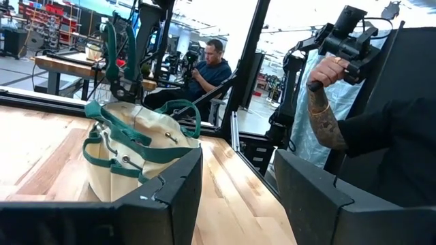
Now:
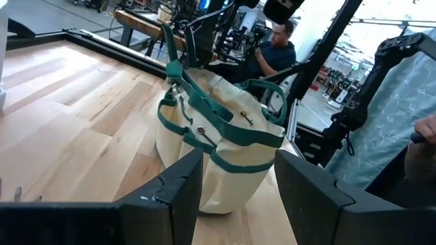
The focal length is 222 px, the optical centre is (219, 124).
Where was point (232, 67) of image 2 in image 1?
[175, 91]
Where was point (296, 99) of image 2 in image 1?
[233, 111]
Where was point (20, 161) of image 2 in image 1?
out of view
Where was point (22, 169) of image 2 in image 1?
out of view
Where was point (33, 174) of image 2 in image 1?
out of view
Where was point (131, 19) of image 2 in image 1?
[56, 63]
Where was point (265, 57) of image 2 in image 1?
[203, 76]
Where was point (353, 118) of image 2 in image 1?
[285, 117]
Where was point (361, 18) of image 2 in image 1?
[279, 28]
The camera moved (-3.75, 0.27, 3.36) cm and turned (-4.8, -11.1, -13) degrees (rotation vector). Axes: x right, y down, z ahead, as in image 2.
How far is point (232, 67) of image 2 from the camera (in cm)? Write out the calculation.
Match in image 1: (175, 91)
Lens distortion: small
With the camera's turn undone = (175, 91) rotated by (4.8, 11.1, 13) degrees = (228, 68)
Shift in x = 228 - 232 = -4 px, too small to triangulate
Depth by eye ≈ 191.4 cm
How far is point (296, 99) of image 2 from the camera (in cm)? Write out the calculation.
Match in image 1: (233, 111)
Lens distortion: small
With the camera's turn undone = (233, 111) rotated by (4.8, 11.1, 13) degrees = (282, 100)
Shift in x = 282 - 296 = -14 px
Pixels from centre = 282 - 219 = 63 px
Depth = (focal length * move right - pixels from centre * move ahead) / shift = (222 * (-3.75) - 63 * 3.36) / (-14) = (-832.5 - 211.68) / (-14) = -1044.18 / (-14) = 74.6 cm
